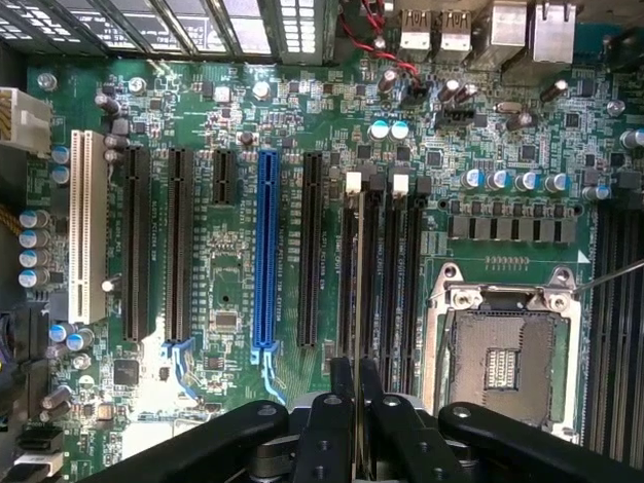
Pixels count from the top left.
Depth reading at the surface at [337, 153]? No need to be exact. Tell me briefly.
The surface at [337, 153] sits 193 millimeters from the camera.
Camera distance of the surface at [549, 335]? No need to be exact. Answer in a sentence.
Looking through the camera, the surface at [549, 335] is about 195 millimeters away.
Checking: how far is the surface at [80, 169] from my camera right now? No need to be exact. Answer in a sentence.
The surface at [80, 169] lies at roughly 177 millimeters from the camera.
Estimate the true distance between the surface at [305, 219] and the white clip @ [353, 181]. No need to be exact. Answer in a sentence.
The surface at [305, 219] and the white clip @ [353, 181] are 30 millimeters apart.
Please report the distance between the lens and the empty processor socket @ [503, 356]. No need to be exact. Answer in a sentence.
The range from the camera to the empty processor socket @ [503, 356] is 195 millimeters.
